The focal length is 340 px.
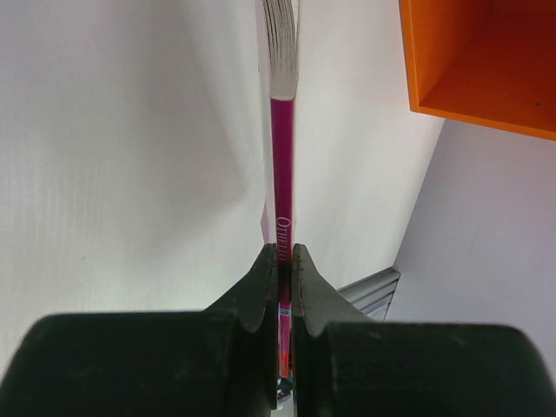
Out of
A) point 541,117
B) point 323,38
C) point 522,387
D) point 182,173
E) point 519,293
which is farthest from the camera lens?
point 519,293

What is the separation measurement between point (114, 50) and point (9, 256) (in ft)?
0.436

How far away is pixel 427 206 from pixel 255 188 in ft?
1.474

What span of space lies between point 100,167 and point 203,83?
0.089 metres

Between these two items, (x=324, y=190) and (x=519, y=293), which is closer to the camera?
(x=324, y=190)

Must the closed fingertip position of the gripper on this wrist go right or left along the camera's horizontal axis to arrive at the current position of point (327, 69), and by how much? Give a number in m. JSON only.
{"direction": "right", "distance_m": 0.042}

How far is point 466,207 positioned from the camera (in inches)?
23.70

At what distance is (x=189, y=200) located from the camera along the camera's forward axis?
267 mm

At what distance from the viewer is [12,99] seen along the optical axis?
168 millimetres

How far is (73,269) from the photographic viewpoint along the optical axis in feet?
0.729

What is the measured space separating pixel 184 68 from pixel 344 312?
0.668 feet

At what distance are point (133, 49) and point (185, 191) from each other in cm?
10.3

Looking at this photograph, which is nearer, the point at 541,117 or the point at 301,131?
the point at 301,131

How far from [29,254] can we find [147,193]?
78 millimetres

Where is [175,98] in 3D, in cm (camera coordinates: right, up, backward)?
(-7.2, 7.4, -22.8)

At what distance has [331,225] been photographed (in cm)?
43.5

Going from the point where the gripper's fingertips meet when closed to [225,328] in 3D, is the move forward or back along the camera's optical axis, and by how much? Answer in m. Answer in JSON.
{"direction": "back", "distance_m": 0.113}

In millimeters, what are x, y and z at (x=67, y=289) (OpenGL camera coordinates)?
(-144, -54, -224)

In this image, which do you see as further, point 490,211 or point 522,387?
point 490,211

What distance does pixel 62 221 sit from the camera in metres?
0.207

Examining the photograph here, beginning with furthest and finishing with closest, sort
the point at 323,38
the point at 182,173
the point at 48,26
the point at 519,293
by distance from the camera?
the point at 519,293 > the point at 323,38 > the point at 182,173 > the point at 48,26

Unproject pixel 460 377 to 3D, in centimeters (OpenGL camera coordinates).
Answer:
(1.6, -1.5, -3.0)

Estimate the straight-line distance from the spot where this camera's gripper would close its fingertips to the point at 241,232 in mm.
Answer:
178

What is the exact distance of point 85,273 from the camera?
9.03 inches

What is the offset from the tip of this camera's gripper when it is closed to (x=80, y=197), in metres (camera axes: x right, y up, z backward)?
(-0.126, 0.026, -0.059)

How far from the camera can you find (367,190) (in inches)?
18.54

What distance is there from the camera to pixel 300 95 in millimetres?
309
